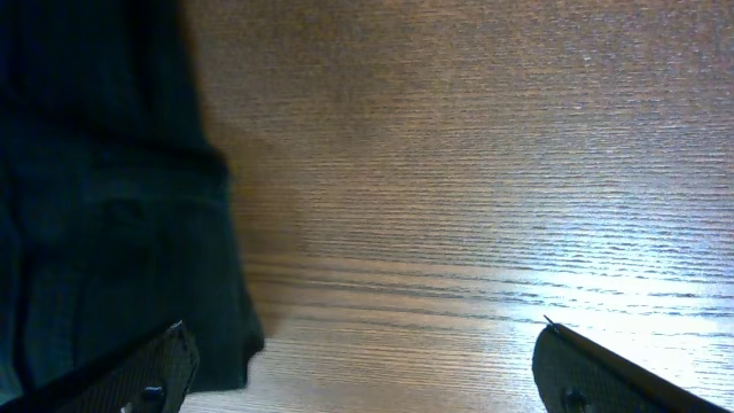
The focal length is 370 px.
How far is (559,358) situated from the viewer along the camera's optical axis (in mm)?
85

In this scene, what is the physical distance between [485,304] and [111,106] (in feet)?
0.642

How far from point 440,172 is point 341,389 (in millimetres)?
134

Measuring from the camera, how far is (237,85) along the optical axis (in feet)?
0.540

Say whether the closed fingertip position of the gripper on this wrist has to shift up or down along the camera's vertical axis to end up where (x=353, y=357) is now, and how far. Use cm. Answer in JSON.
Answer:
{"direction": "down", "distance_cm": 4.7}

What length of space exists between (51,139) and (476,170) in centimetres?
19.9

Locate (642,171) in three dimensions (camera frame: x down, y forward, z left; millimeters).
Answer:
(-14, 149, -113)

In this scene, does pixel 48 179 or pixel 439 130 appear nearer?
pixel 439 130

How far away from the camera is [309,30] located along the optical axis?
15.3 cm

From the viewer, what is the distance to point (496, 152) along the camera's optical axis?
15.6 cm

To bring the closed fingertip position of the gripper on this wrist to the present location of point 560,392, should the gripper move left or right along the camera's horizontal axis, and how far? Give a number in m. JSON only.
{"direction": "right", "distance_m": 0.045}

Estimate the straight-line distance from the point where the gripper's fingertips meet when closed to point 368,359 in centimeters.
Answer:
11.4

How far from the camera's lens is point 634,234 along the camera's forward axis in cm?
15.7

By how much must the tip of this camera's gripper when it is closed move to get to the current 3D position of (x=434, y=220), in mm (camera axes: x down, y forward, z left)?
(-28, 74, -32)

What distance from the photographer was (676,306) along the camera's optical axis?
163mm

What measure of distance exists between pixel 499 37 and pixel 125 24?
0.155m

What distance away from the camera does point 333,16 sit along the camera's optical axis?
15.0 cm

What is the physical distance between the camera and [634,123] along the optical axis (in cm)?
14.4

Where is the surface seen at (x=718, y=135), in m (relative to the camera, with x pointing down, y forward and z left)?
(-0.026, 0.141, -0.135)

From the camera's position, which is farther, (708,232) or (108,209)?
(108,209)

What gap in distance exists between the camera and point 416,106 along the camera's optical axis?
155 millimetres

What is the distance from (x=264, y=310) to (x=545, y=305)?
141 millimetres

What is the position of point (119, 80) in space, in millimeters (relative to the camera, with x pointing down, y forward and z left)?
(-55, 163, 108)

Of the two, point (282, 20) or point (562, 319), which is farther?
point (562, 319)

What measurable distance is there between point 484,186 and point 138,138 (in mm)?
157
